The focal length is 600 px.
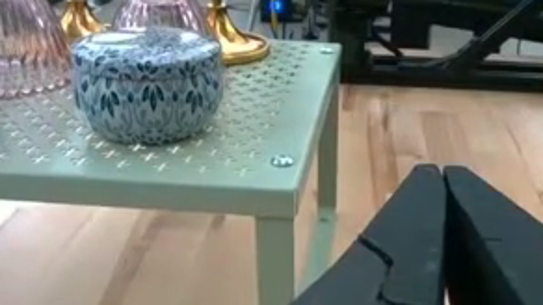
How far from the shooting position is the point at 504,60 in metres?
0.697

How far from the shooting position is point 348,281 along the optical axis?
0.067 meters

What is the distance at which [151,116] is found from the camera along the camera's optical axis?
272 millimetres

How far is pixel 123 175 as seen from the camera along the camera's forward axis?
9.86 inches

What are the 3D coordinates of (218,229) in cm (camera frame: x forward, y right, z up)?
(44.5, -3.4, -5.3)

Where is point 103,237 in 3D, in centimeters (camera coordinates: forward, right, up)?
(44.1, -10.9, -5.5)

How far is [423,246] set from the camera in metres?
0.073

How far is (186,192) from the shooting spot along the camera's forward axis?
238 mm

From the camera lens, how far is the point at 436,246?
0.073 metres

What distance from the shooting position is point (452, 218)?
85 mm

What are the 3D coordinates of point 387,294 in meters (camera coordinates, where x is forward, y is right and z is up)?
(0.062, 0.012, -0.014)

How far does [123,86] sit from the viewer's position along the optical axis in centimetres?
26.6
